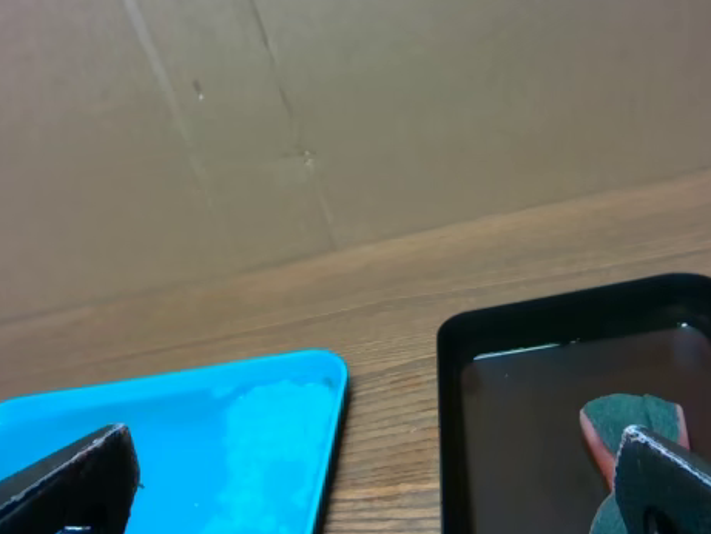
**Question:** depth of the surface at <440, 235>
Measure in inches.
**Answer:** 23.9 inches

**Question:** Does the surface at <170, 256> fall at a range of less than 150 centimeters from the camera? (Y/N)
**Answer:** Y

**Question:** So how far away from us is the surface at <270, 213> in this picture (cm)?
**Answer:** 65.6 centimeters

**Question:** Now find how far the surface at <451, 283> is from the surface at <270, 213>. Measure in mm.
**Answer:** 273 millimeters

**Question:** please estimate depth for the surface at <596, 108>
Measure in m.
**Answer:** 0.539 meters

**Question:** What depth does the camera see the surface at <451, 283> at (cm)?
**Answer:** 49.8 centimeters

